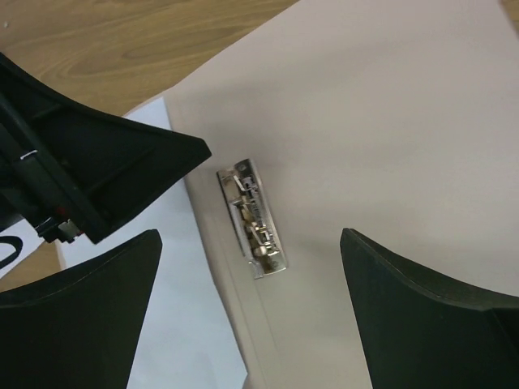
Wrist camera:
Question: Tell me the actual length of the clip. Use centimeters.
Answer: 9.9

